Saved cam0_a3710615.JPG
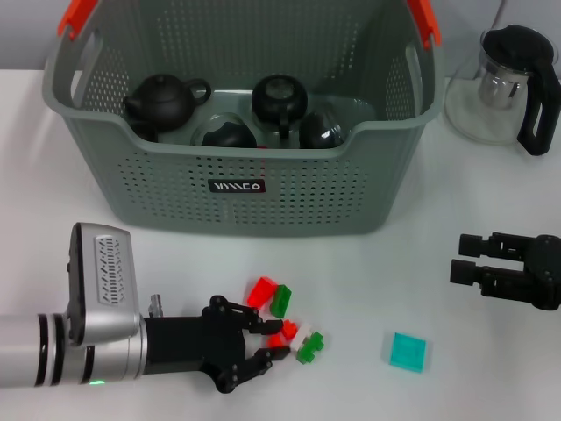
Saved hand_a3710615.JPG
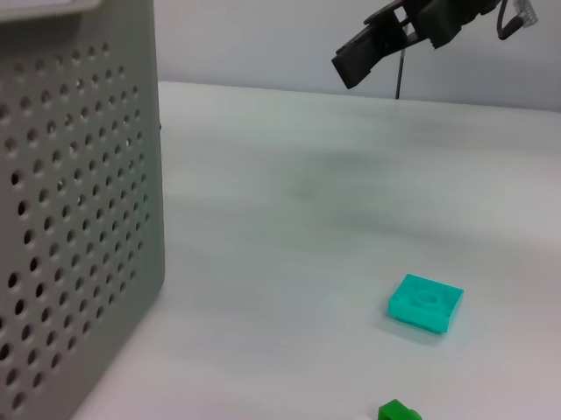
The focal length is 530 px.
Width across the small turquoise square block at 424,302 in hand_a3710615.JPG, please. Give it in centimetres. Probably around 3.1 centimetres.
